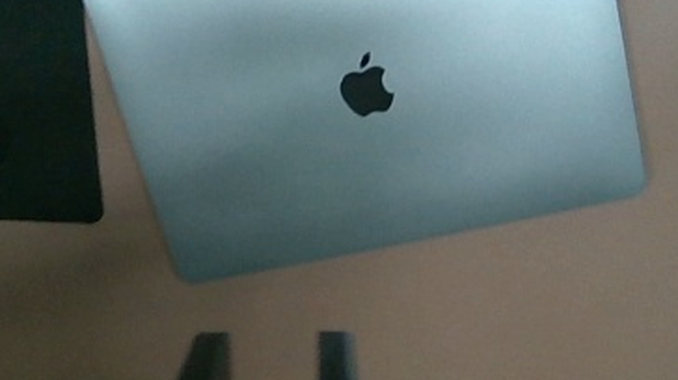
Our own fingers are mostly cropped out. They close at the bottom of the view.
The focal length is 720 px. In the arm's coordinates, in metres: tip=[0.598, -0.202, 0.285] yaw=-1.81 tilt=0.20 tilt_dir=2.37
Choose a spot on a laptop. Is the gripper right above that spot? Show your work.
Laptop: pixel (393, 66)
Spot straight below the gripper: (349, 83)
Offset right in the image ≈ 0.026 m
Offset up in the image ≈ 0.011 m
Image right, in the arm's axes = (cos(yaw), sin(yaw)) = (cos(-1.81), sin(-1.81)) = (-0.237, -0.972)
Image up, in the arm's axes = (-sin(yaw), cos(yaw)) = (0.972, -0.237)
Move = offset right · image right + offset up · image up = 0.026 · (-0.237, -0.972) + 0.011 · (0.972, -0.237) = (0.005, -0.028) m
New position = tip + move = (0.598, -0.202) + (0.005, -0.028) = (0.603, -0.230) m
Length of the move = √(0.005² + (-0.028)²) = 0.028 m
Lined up (within 0.02 m)? 0.028 ≥ 0.02, so no
